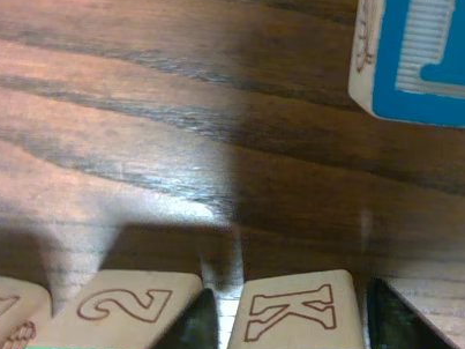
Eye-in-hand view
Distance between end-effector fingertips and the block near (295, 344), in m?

0.019 m

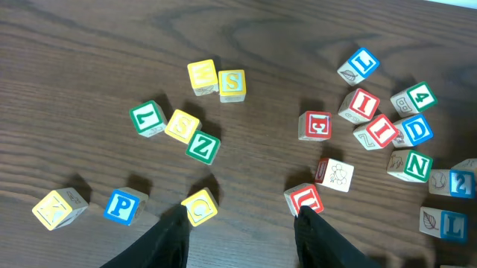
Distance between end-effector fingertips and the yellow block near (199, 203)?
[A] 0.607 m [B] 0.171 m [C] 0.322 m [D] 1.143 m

B

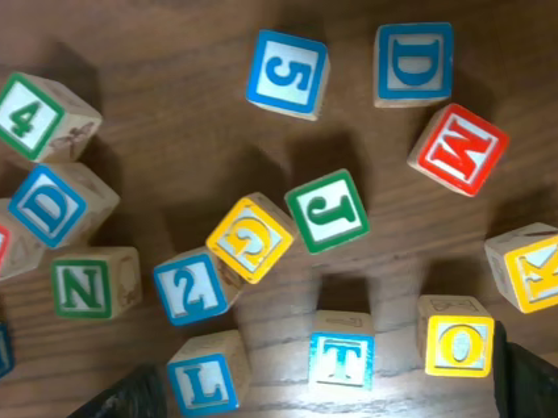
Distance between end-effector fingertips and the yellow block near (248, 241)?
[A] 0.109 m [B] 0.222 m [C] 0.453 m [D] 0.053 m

A

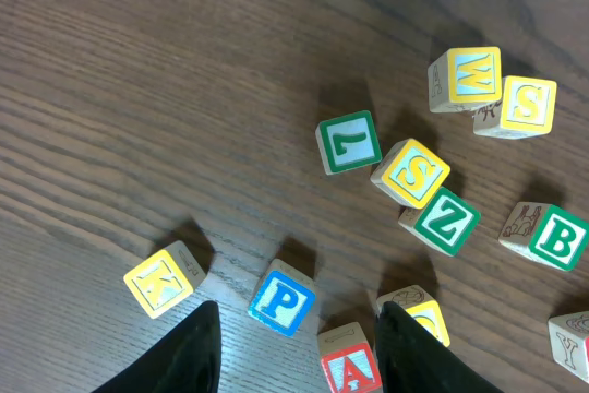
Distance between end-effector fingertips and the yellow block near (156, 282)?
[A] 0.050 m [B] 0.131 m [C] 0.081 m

B

